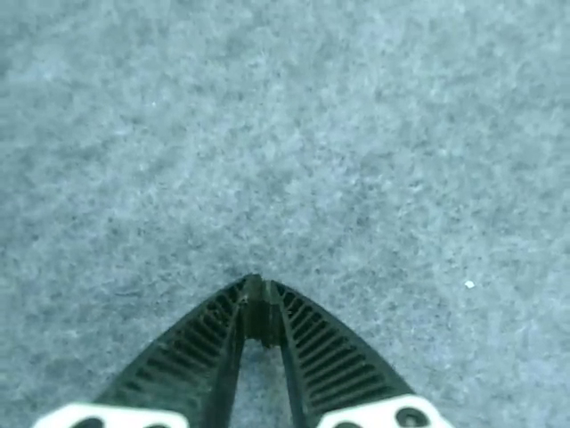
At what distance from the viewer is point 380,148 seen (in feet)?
0.409

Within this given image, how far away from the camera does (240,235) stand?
5.01 inches

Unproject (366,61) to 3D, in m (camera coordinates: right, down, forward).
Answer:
(0.022, -0.048, 0.128)

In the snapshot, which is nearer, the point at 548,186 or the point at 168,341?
the point at 168,341

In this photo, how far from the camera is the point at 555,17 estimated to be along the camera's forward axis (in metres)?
0.127

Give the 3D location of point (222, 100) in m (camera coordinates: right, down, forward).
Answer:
(-0.024, -0.037, 0.131)

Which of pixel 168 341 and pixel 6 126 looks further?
pixel 6 126

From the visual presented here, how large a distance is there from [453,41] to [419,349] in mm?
97

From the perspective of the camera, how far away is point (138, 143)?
5.17 inches

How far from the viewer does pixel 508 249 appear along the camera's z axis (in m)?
0.126

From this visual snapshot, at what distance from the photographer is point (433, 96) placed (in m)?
0.126

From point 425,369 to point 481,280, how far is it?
0.108 feet

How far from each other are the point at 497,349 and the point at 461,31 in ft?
0.328

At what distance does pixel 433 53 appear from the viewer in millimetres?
127

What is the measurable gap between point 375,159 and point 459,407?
8.1 cm

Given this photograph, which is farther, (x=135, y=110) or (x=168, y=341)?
(x=135, y=110)

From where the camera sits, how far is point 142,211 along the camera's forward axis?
0.130 m

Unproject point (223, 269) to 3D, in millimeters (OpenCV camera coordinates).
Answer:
(-23, 18, 128)

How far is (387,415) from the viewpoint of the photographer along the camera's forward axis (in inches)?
2.96

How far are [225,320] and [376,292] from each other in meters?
0.049

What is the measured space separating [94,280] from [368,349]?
0.090m
